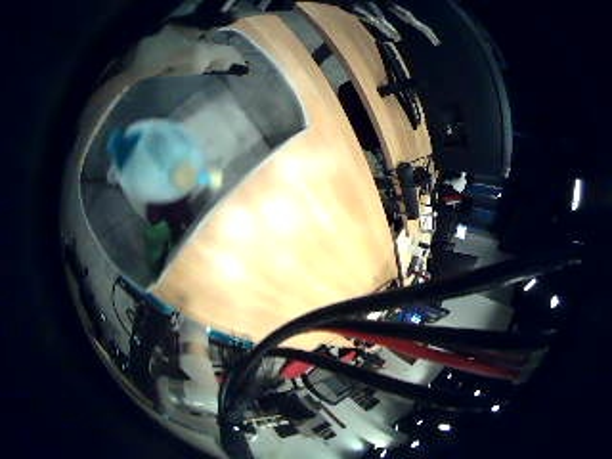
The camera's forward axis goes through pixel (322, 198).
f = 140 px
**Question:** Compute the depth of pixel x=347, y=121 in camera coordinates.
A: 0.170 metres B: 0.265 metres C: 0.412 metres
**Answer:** C

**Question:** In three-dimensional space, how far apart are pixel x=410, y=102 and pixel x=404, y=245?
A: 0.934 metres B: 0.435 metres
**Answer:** A

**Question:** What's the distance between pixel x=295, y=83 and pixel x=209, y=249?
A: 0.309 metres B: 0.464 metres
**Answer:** B

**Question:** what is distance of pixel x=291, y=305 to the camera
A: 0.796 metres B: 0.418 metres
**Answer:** B

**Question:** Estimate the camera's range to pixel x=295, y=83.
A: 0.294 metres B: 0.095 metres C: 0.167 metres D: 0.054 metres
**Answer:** A

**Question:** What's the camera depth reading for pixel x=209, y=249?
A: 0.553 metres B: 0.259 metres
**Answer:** B

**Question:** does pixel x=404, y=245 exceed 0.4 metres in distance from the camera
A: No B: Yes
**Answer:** B

